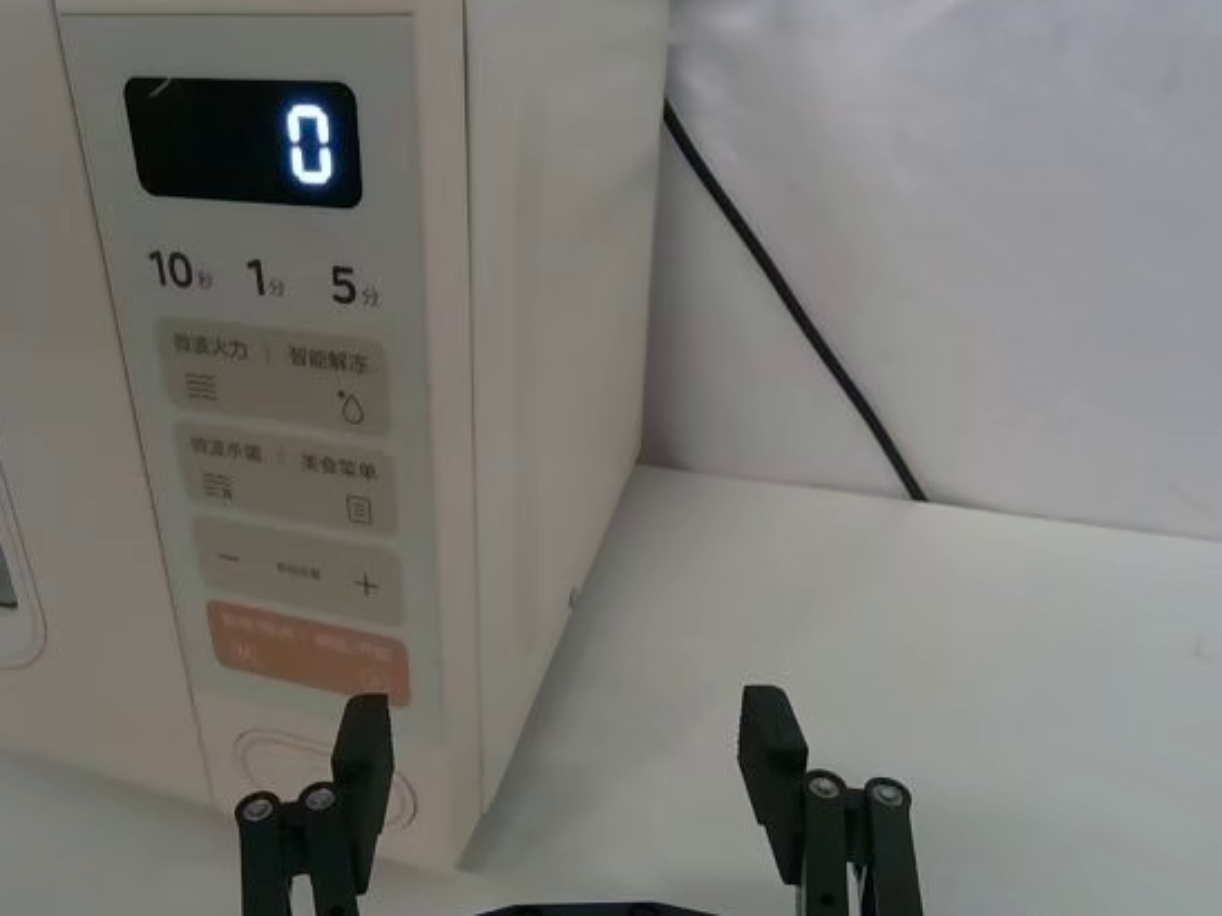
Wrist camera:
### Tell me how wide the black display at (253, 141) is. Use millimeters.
approx. 23 millimeters

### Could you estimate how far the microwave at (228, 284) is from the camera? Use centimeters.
approx. 19.2 centimeters

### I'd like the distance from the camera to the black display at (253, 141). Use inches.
approx. 6.9 inches

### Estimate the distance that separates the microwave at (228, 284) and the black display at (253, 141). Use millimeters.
approx. 32 millimeters

